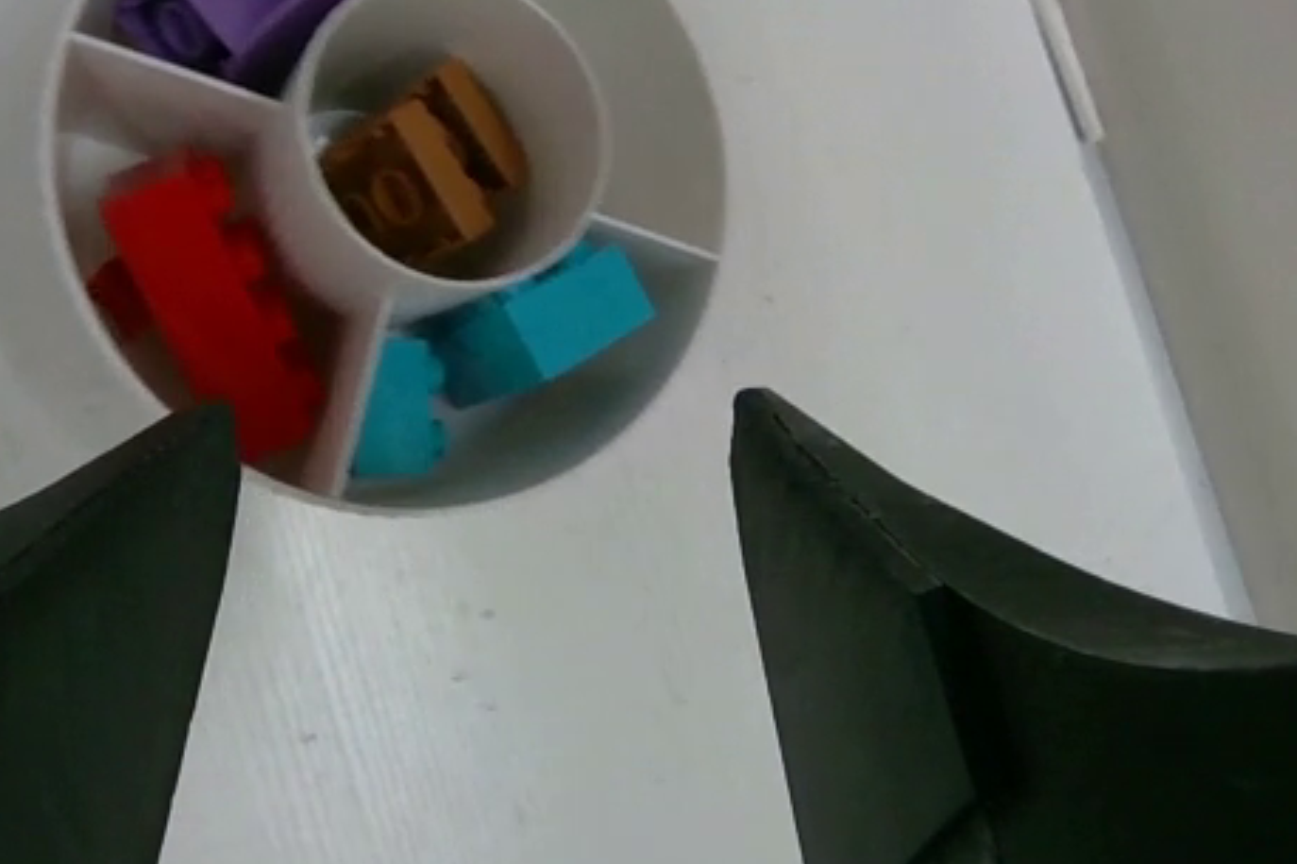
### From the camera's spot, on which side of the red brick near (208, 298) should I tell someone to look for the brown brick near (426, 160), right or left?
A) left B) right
B

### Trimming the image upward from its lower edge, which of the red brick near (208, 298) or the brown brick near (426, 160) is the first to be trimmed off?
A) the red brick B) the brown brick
A

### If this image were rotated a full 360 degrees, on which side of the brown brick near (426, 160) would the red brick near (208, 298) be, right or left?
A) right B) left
B

